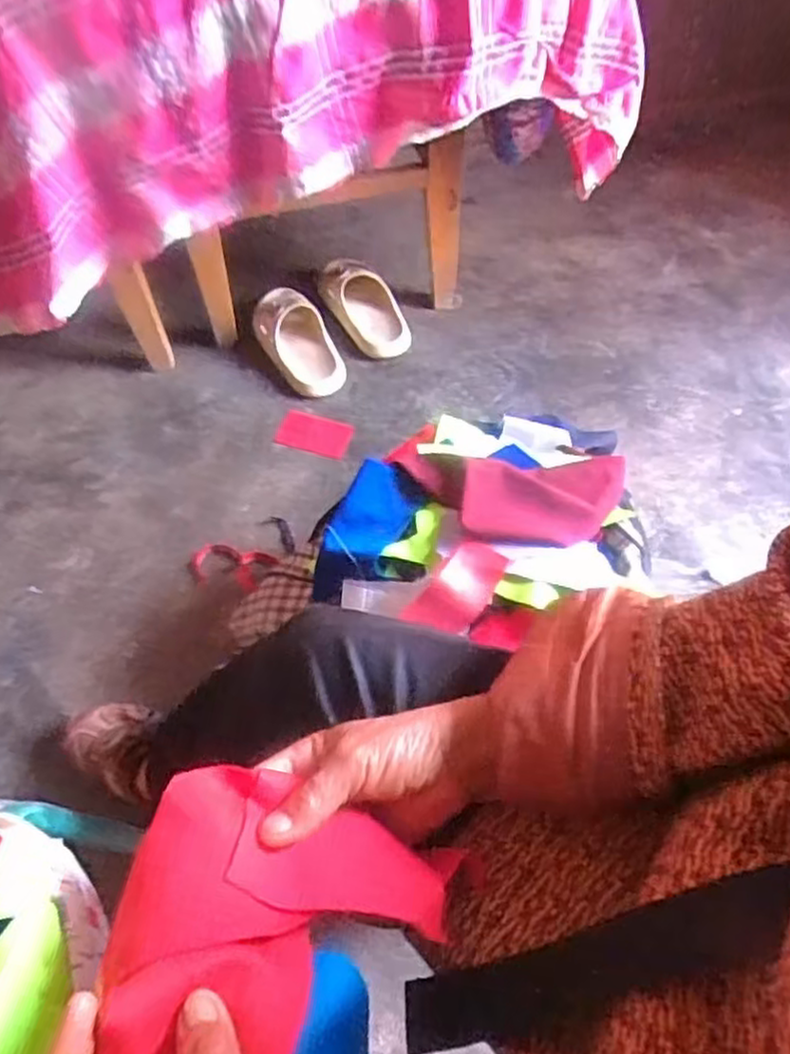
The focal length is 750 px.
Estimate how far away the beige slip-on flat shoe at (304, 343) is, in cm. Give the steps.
Edges: (270, 291), (324, 398)
Real size across the line of sight ≈ 17.9 cm
Size in the image = √((324 − 270)² + (398 − 291)²) = 120 px
Distance from the camera = focal length × real size ÷ size in the image = 750 × 17.9 ÷ 120 = 111.9 cm
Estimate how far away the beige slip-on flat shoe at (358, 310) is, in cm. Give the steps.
Edges: (331, 261), (401, 356)
Real size across the line of sight ≈ 18.2 cm
Size in the image = √((401 − 331)² + (356 − 261)²) = 118 px
Distance from the camera = focal length × real size ÷ size in the image = 750 × 18.2 ÷ 118 = 115.7 cm
